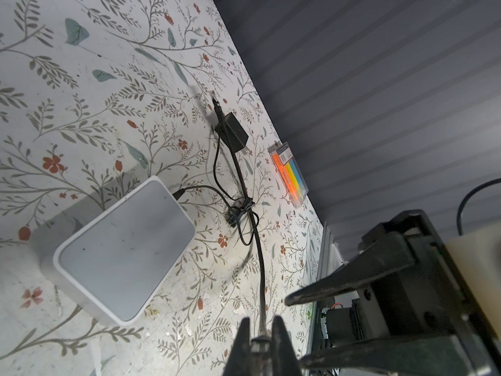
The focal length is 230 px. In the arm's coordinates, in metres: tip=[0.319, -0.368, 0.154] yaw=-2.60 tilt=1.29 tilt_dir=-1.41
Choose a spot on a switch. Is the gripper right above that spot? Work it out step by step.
Switch: pixel (127, 250)
Going straight down, the gripper lands at: (104, 353)
Offset right in the picture ≈ -0.019 m (as if seen from straight overhead; perspective puts the point's pixel right of the landing spot)
Offset up in the picture ≈ 0.060 m
Picture right, in the arm's axes = (cos(yaw), sin(yaw)) = (cos(-2.60), sin(-2.60)) = (-0.857, -0.516)
Picture up, in the arm's axes = (-sin(yaw), cos(yaw)) = (0.516, -0.857)
Move = offset right × picture right + offset up × picture up = -0.019 × (-0.857, -0.516) + 0.060 × (0.516, -0.857) = (0.047, -0.042) m
Goal = tip + move = (0.319, -0.368) + (0.047, -0.042) = (0.366, -0.410) m
Length of the move = √(0.047² + (-0.042)²) = 0.063 m
Lined up (within 0.02 m)? 0.063 ≥ 0.02, so no
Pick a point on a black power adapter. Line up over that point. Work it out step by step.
Black power adapter: pixel (231, 134)
Going straight down, the gripper lands at: (104, 353)
Offset right in the picture ≈ 0.067 m
Offset up in the picture ≈ 0.270 m
Picture right, in the arm's axes = (cos(yaw), sin(yaw)) = (cos(-2.60), sin(-2.60)) = (-0.857, -0.516)
Picture up, in the arm's axes = (-sin(yaw), cos(yaw)) = (0.516, -0.857)
Move = offset right × picture right + offset up × picture up = 0.067 × (-0.857, -0.516) + 0.270 × (0.516, -0.857) = (0.082, -0.266) m
Goal = tip + move = (0.319, -0.368) + (0.082, -0.266) = (0.401, -0.634) m
Length of the move = √(0.082² + (-0.266)²) = 0.278 m
Lined up before the move (within 0.02 m)? 0.278 ≥ 0.02, so no
